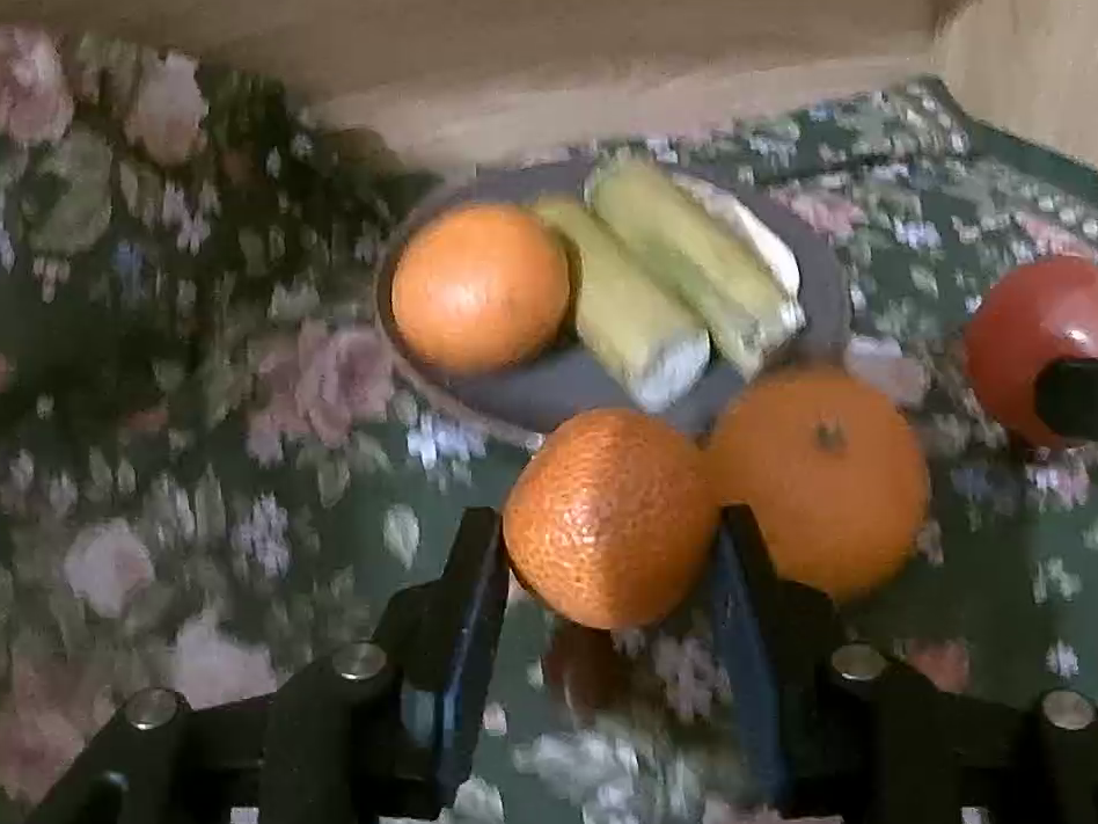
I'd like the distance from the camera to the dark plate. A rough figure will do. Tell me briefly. Around 0.25 m.
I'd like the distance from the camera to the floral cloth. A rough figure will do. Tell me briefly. Around 0.22 m.
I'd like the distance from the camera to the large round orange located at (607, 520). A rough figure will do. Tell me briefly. Around 0.10 m.
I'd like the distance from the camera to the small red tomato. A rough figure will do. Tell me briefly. Around 0.14 m.
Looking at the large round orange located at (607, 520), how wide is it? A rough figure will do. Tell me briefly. I'd put it at 0.03 m.
